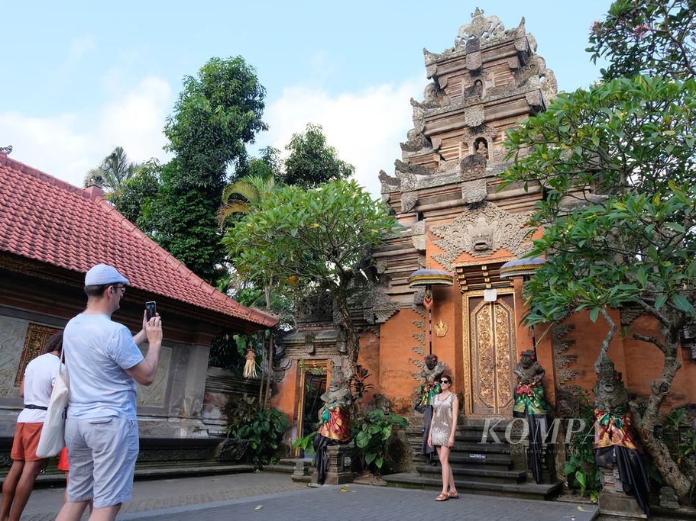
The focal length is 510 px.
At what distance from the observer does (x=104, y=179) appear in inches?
1000

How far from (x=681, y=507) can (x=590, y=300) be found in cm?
289

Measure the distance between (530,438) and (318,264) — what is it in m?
5.07

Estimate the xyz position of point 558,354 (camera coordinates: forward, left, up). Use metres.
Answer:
(9.28, -3.88, -1.73)

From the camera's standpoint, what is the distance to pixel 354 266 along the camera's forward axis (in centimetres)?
1099

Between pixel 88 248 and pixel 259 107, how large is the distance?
11.6 meters

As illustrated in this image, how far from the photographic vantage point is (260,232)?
994cm

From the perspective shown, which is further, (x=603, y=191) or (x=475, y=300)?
(x=475, y=300)

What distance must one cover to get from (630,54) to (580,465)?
6883 millimetres

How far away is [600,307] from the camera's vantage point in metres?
6.57

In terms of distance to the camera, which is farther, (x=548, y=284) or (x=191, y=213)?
(x=191, y=213)

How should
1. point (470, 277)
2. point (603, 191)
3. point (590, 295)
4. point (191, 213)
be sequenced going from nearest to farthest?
point (590, 295)
point (603, 191)
point (470, 277)
point (191, 213)

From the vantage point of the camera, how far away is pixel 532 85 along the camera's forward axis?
11.2m

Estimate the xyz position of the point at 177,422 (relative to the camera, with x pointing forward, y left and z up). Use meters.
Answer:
(10.09, 3.36, -3.20)

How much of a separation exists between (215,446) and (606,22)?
10.8m

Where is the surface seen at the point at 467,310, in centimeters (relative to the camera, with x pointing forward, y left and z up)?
(1037, -245, -104)

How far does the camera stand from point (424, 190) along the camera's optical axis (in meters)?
11.1

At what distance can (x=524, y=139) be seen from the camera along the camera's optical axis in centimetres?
732

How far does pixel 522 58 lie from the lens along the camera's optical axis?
12.3 m

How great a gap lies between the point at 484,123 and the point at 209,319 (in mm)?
7553

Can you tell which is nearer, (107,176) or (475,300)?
(475,300)

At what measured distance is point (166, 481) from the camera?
8.60 m

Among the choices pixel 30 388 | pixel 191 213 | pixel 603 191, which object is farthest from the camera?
pixel 191 213
